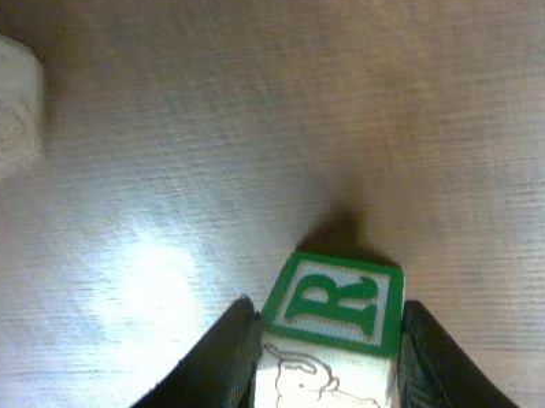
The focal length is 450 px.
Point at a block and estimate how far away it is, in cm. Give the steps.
Position in the image: (334, 304)
Opposite edges: (265, 328), (399, 343)
Size in pixels = √((399 - 265)² + (343 - 328)²) = 135 px
True size ≈ 2.5 cm
Depth = focal length · true size / size in pixels = 450 · 2.5 / 135 = 8.3 cm
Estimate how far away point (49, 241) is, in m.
0.13
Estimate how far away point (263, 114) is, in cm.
10.2
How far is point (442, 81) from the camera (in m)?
0.09
